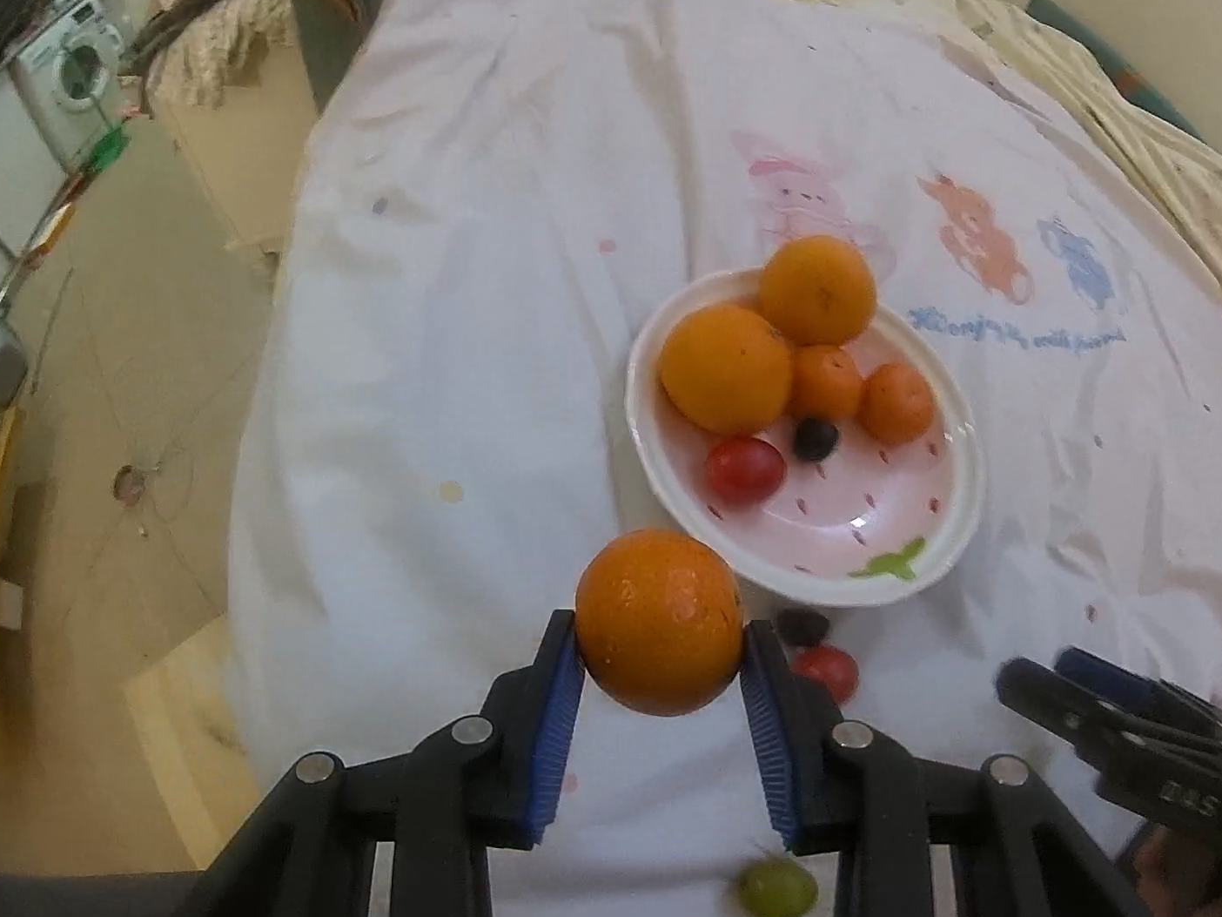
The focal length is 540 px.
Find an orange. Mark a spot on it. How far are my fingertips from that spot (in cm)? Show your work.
Where the fingertips would meet: pixel (659, 636), depth ≈ 13.1 cm
Orange: pixel (659, 619), depth ≈ 10.4 cm
Ahead = object depth − fingertip depth = 10.4 − 13.1 = -2.7 cm
Right of the fingertips ≈ 0.0 cm
Down from the fingertips ≈ -1.0 cm
Total distance = √(ahead² + right² + down²) = √((-2.7)² + 0.0² + (-1.0)²) = 2.9 cm
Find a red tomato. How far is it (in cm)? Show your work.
Position in the image: (746, 469)
Opposite edges: (710, 486), (779, 452)
Size in pixels = √((779 − 710)² + (486 − 452)²) = 77 px
True size ≈ 3.6 cm
Distance = focal length × true size ÷ size in pixels = 540 × 3.6 ÷ 77 = 25.2 cm
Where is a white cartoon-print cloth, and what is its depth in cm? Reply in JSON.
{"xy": [558, 131], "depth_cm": 30.8}
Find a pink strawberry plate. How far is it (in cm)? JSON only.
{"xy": [867, 524], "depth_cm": 26.5}
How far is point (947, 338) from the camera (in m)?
0.312
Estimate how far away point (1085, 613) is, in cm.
25.5
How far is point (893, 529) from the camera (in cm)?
26.3
